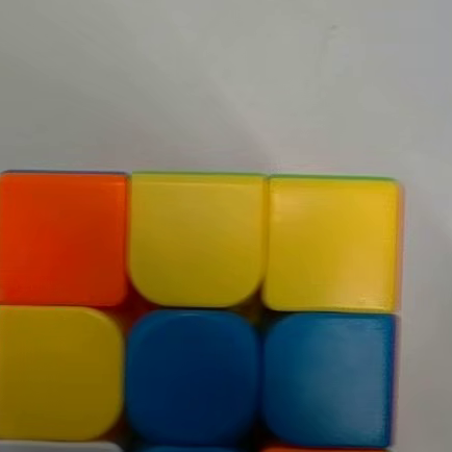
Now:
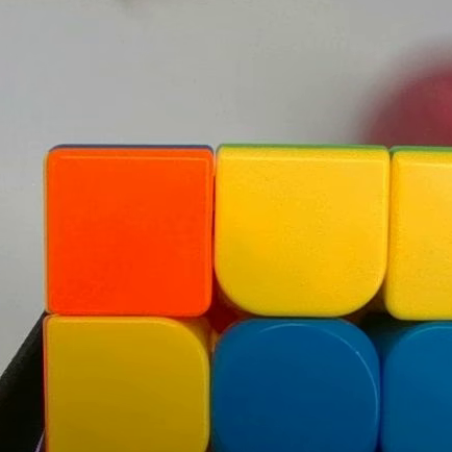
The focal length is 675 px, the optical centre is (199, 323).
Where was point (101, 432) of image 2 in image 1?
moved
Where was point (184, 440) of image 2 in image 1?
moved
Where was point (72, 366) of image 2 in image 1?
moved
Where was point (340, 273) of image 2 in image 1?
moved
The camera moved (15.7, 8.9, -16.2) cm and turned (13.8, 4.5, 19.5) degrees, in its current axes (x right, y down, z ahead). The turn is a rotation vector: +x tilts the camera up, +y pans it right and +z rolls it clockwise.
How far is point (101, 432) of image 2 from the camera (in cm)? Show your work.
Same point in image 1: it moved, so can't triangulate
Depth ≈ 8.4 cm
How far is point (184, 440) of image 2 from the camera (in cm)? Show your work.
Same point in image 1: it moved, so can't triangulate
Depth ≈ 8.4 cm
